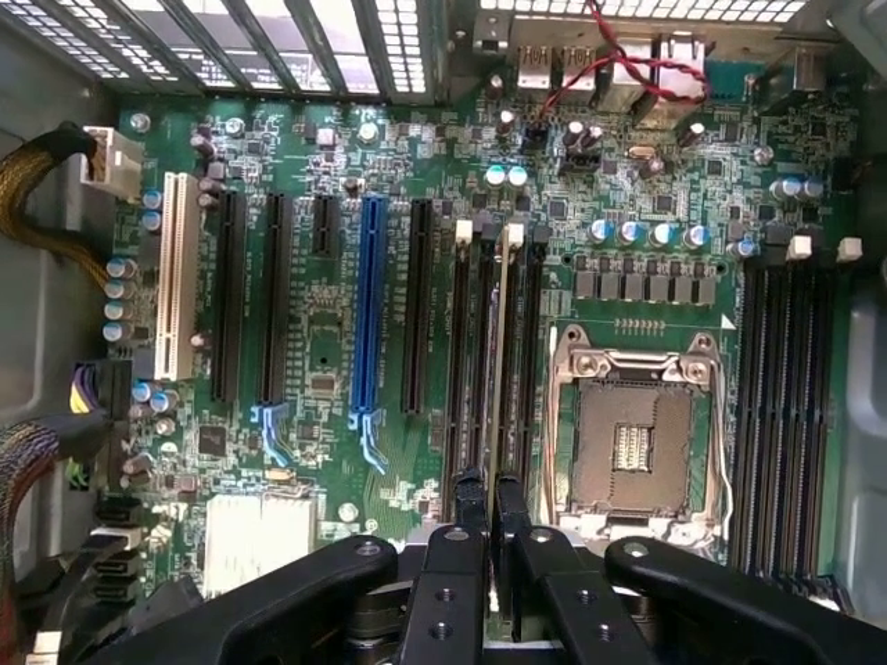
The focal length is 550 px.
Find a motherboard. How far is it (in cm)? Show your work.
Pixel: (370, 304)
Opposite edges: (110, 341), (841, 315)
Size in the image = sqrt((841 - 110)^2 + (341 - 315)^2) = 731 px
Physical size: about 31.4 cm
Distance = focal length * physical size / size in the image = 550 * 31.4 / 731 = 23.6 cm
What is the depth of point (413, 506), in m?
0.236
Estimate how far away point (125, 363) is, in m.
0.231
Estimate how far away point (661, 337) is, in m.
0.233
